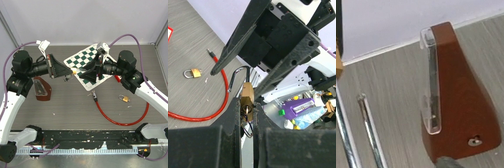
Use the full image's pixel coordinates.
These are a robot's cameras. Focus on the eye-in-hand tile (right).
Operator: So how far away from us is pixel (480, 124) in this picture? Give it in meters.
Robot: About 0.524 meters from the camera.
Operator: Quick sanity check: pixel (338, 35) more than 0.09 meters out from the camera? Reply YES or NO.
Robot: YES
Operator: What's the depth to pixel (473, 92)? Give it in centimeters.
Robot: 48.8 centimeters from the camera.
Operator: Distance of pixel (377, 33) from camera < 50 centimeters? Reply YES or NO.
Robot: NO
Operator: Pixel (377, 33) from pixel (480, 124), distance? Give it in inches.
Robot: It's about 14.6 inches.
